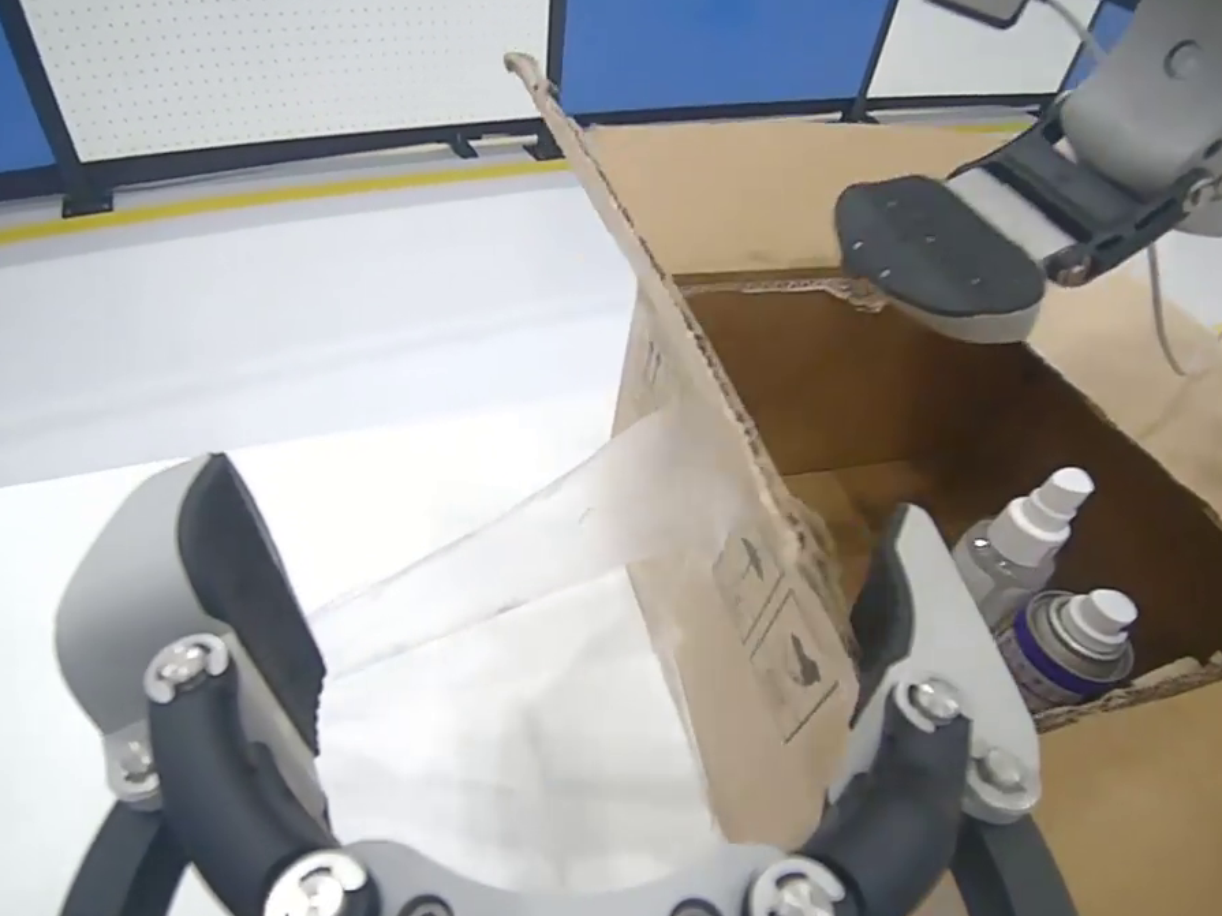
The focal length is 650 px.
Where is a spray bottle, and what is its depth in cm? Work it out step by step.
Pixel: (1005, 560)
Edges: (1001, 512), (1053, 566)
Size in the image = √((1053 - 1001)² + (566 - 512)²) = 75 px
Actual size ≈ 3.2 cm
Distance from the camera = focal length × actual size / size in the image = 650 × 3.2 / 75 = 27.7 cm
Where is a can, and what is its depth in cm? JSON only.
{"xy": [1047, 660], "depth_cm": 26.7}
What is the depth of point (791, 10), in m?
2.384
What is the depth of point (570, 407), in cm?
49.1
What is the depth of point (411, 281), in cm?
173.8
